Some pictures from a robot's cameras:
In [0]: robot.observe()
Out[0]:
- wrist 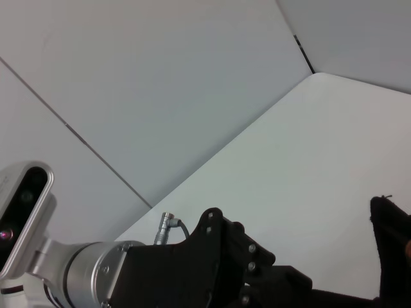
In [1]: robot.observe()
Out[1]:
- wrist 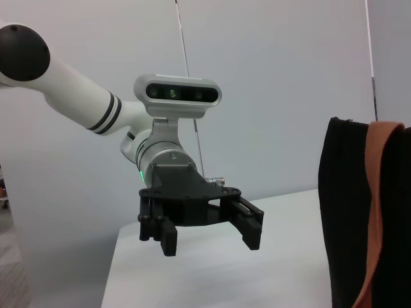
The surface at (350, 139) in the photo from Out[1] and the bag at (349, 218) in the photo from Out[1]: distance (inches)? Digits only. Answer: 2.4
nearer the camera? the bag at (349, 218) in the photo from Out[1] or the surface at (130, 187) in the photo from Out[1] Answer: bag at (349, 218) in the photo from Out[1]
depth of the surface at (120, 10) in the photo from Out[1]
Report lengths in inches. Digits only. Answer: 29.8
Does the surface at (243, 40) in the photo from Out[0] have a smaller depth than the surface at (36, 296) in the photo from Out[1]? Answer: Yep
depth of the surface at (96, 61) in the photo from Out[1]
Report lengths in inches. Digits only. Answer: 30.0
